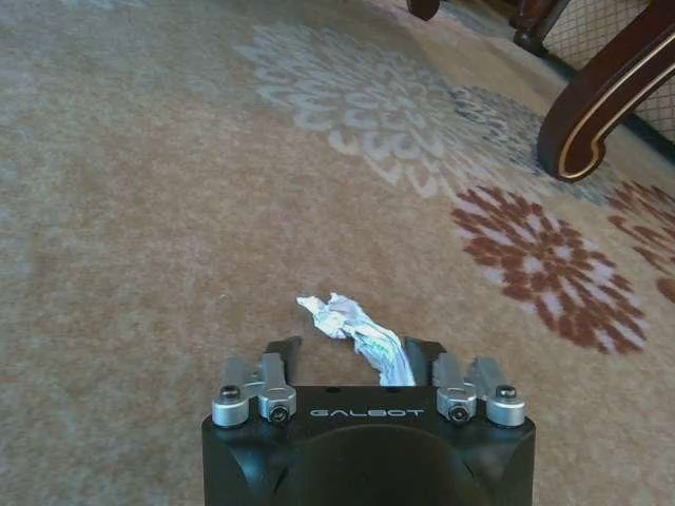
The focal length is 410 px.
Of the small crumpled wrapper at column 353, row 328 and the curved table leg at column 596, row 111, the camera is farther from the curved table leg.
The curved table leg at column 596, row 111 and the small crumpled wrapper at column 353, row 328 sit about 0.478 metres from each other.
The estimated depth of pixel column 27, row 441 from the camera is 0.148 metres.
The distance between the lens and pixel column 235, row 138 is 0.335 metres.
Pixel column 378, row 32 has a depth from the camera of 0.753 metres.
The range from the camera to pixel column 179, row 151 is 0.295 metres.
